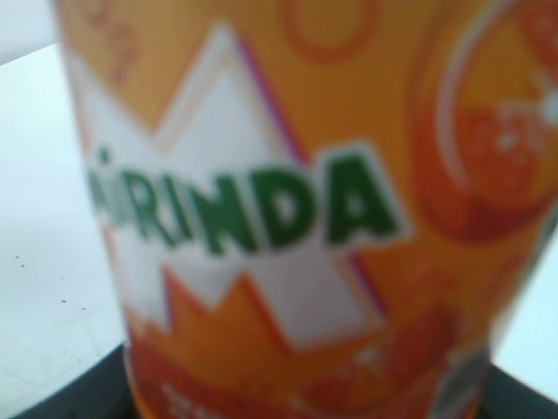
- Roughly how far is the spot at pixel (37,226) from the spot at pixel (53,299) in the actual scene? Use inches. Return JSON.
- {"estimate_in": 2.7}
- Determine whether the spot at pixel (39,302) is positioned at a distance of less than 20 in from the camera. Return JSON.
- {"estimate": true}
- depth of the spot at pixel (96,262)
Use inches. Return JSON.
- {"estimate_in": 9.7}
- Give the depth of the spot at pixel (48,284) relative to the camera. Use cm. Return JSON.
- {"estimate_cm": 22.9}
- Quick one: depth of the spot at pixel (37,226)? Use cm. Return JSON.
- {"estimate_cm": 26.9}
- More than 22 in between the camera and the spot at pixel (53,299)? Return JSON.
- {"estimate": false}
